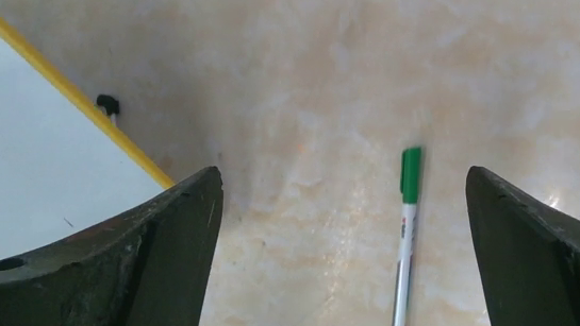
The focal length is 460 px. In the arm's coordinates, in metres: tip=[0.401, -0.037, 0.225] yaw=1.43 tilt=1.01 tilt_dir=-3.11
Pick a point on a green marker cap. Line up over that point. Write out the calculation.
Green marker cap: at (412, 155)
Going straight down, the gripper lands at: (423, 172)
Offset right in the picture ≈ -0.006 m
Offset up in the picture ≈ 0.013 m
Picture right, in the arm's axes = (cos(yaw), sin(yaw)) = (cos(1.43), sin(1.43)) = (0.140, 0.990)
Picture up, in the arm's axes = (-sin(yaw), cos(yaw)) = (-0.990, 0.140)
Move = offset right × picture right + offset up × picture up = -0.006 × (0.140, 0.990) + 0.013 × (-0.990, 0.140) = (-0.014, -0.004) m
Target = tip + move = (0.401, -0.037) + (-0.014, -0.004) = (0.387, -0.041) m
Length of the move = √((-0.014)² + (-0.004)²) = 0.015 m
Lined up before moving (within 0.02 m)? 0.015 < 0.02, so yes
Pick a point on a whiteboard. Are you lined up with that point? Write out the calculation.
Whiteboard: at (20, 174)
Going straight down, the gripper lands at: (423, 172)
Offset right in the picture ≈ -0.262 m
Offset up in the picture ≈ -0.003 m
Picture right, in the arm's axes = (cos(yaw), sin(yaw)) = (cos(1.43), sin(1.43)) = (0.140, 0.990)
Picture up, in the arm's axes = (-sin(yaw), cos(yaw)) = (-0.990, 0.140)
Move = offset right × picture right + offset up × picture up = -0.262 × (0.140, 0.990) + (-0.003) × (-0.990, 0.140) = (-0.034, -0.260) m
Target = tip + move = (0.401, -0.037) + (-0.034, -0.260) = (0.367, -0.297) m
Length of the move = √((-0.034)² + (-0.260)²) = 0.262 m
Lined up (within 0.02 m)? 0.262 ≥ 0.02, so no
